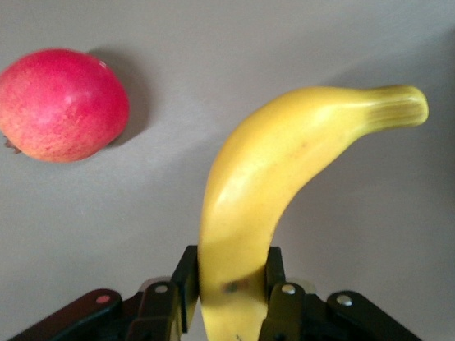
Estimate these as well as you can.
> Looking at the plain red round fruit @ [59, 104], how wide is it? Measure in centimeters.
around 7.5 cm
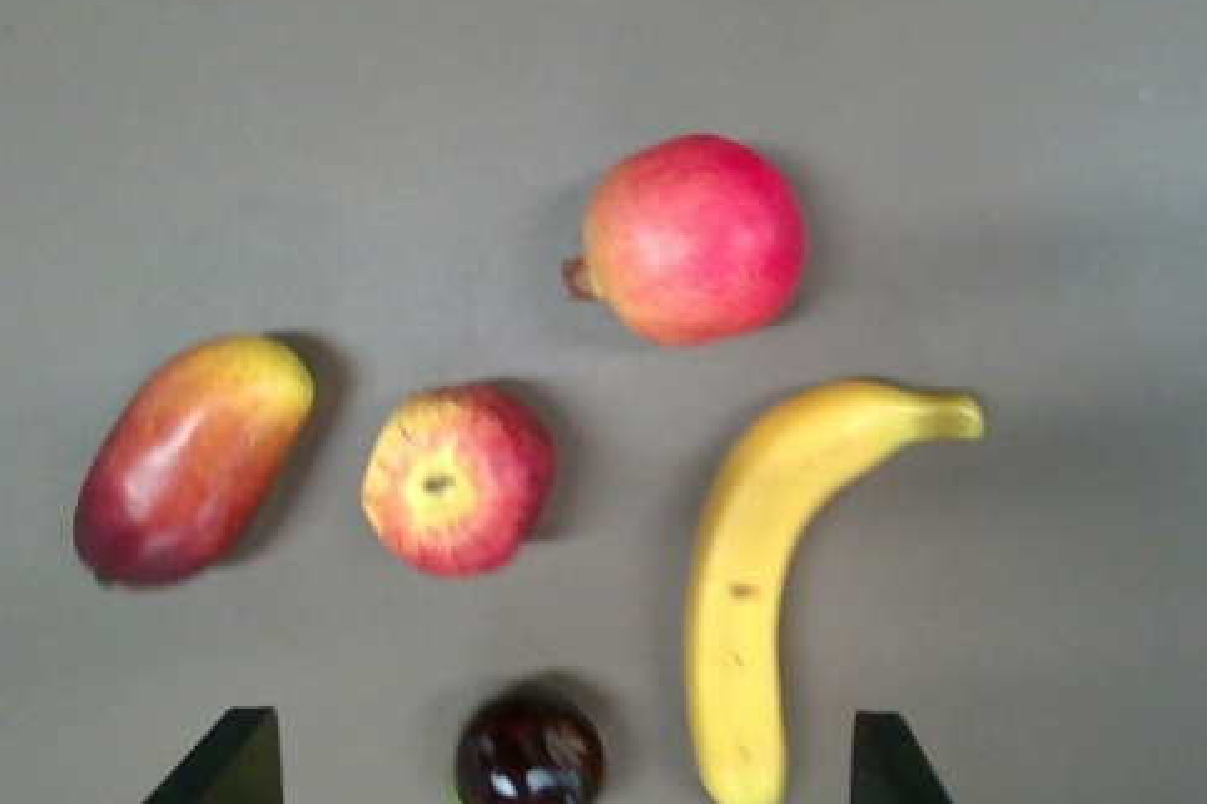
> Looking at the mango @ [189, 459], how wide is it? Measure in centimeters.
around 6.2 cm
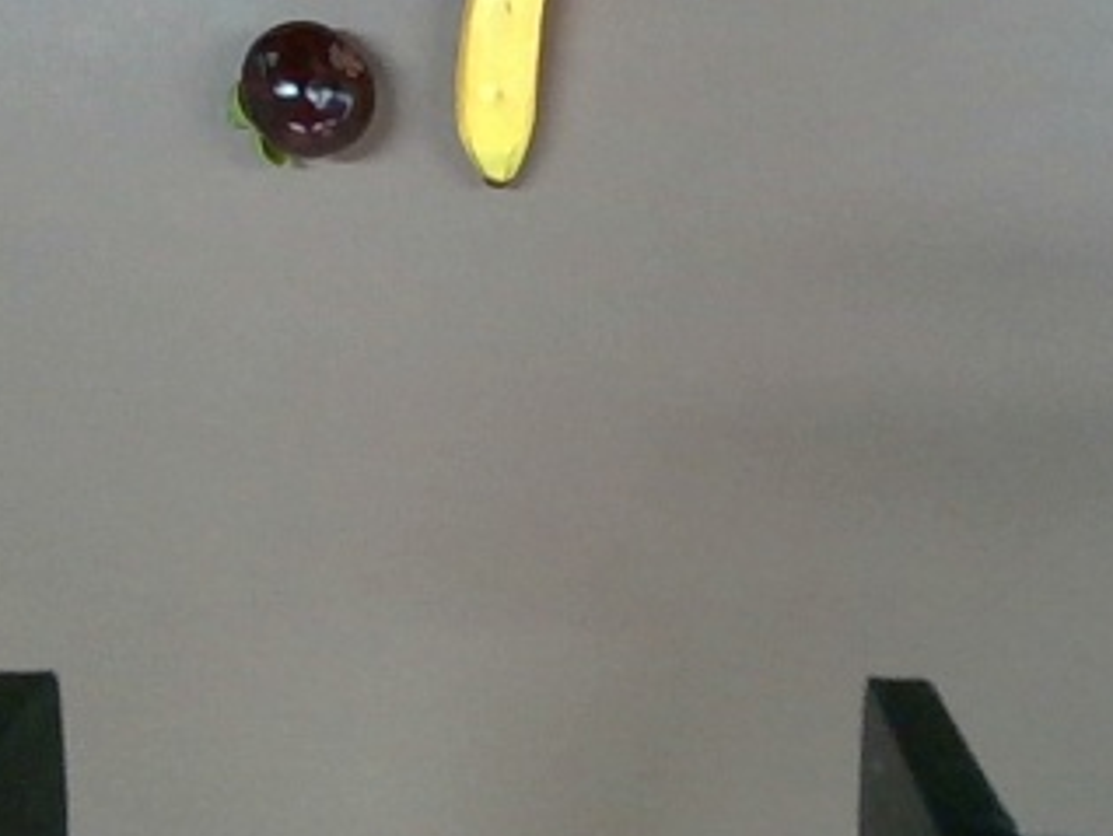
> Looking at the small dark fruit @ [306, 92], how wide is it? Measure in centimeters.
around 5.7 cm
